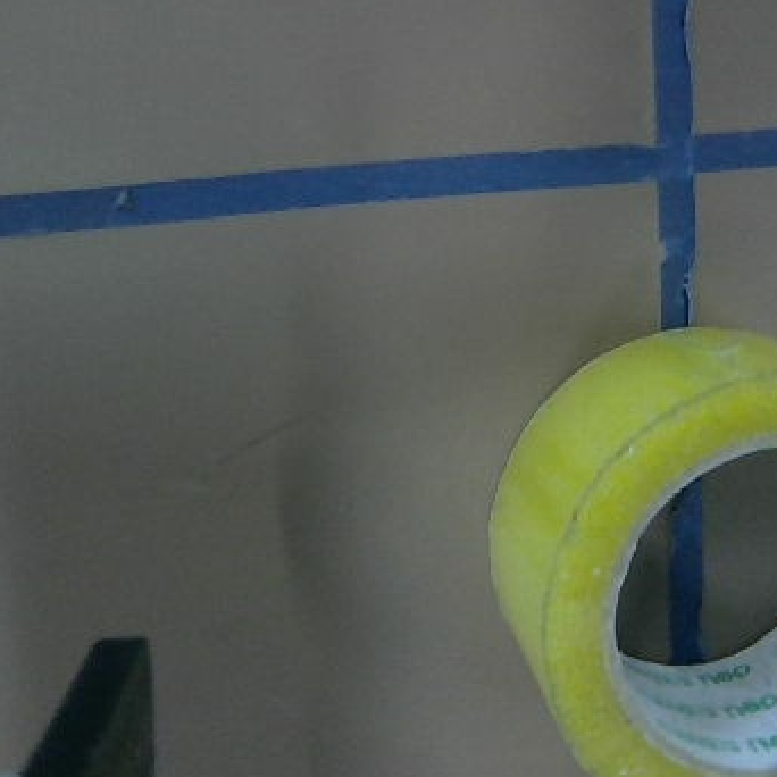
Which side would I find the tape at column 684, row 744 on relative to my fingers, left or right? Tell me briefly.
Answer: To grasp the tape at column 684, row 744, the jaws have to slide right.
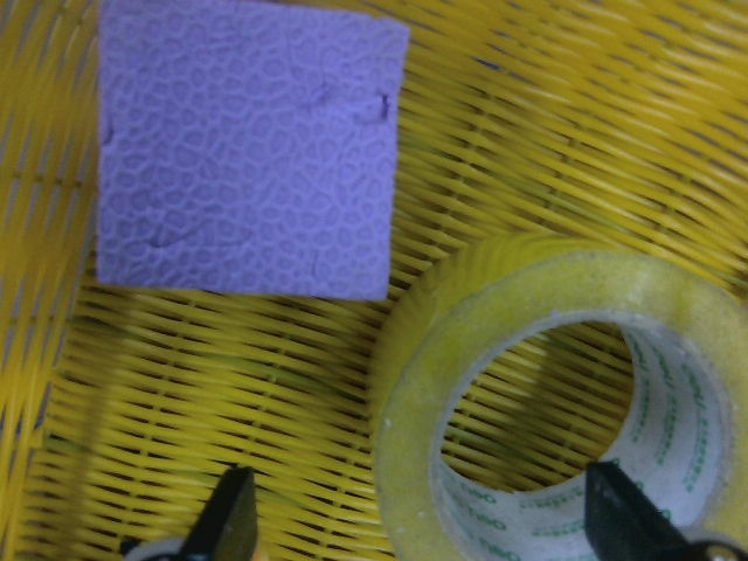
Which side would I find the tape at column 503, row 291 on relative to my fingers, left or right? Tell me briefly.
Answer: To grasp the tape at column 503, row 291, the jaws have to slide right.
